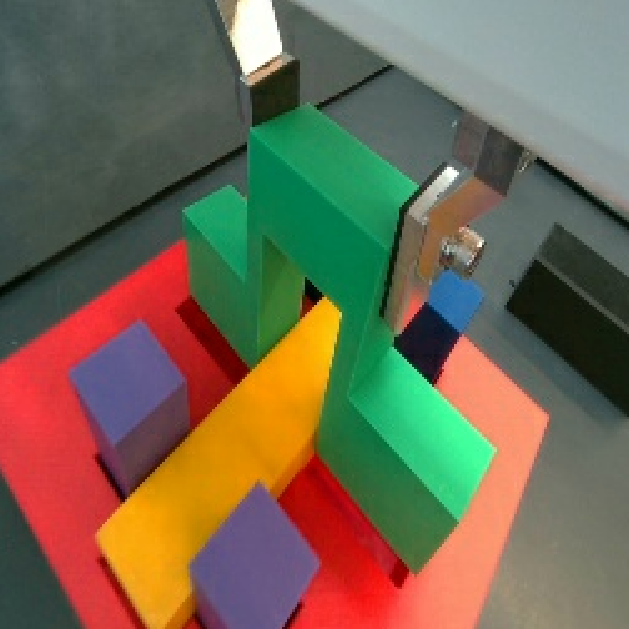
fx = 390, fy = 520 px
Weighing the point at (101, 113) against the point at (375, 592) for camera distance, the nearer is the point at (375, 592).
The point at (522, 38) lies at roughly six centimetres from the camera.
Taking depth into account, the point at (522, 38) and the point at (582, 408) are thirty-four centimetres apart.
A straight line from the point at (223, 433) to the point at (131, 106) would be twenty-five centimetres long.
The photo places the point at (582, 408) at a depth of thirty-three centimetres.
The point at (131, 106) has a depth from the camera of thirty-two centimetres.
